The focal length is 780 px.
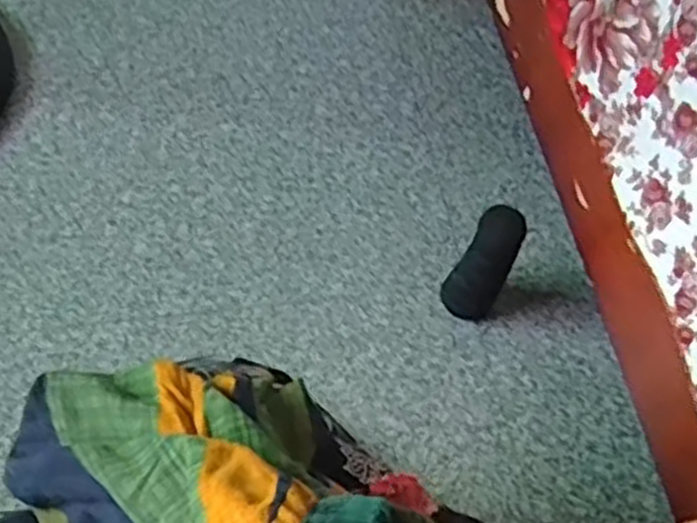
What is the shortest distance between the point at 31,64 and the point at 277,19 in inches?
14.41

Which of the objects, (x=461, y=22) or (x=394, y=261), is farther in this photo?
(x=461, y=22)

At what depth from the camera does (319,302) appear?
0.959 meters

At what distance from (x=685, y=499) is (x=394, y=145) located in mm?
588

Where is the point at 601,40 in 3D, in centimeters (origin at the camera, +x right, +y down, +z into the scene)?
(23.7, -20.8, 74.6)

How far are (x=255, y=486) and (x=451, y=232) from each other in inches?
29.75

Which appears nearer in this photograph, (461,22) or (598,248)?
(598,248)

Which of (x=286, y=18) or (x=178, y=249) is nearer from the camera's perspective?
(x=178, y=249)

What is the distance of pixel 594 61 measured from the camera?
2.490 feet

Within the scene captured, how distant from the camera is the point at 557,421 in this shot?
92.5cm

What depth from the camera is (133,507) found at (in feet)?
1.172

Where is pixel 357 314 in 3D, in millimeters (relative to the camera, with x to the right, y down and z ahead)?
(11, 65, 959)

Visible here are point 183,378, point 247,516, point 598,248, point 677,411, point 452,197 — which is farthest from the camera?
point 452,197

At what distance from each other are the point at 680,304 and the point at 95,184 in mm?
700

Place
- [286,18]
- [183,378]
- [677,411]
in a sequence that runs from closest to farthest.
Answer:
[183,378] < [677,411] < [286,18]

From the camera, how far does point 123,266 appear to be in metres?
0.946

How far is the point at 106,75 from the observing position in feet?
3.574

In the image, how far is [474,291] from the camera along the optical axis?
0.903 metres

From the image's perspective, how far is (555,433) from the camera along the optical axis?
0.918 metres

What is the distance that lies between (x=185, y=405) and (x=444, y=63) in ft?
2.910

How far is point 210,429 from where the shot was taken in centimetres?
38.7

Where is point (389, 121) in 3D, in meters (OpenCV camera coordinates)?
(0.058, -0.199, 1.117)

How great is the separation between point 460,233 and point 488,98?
245mm
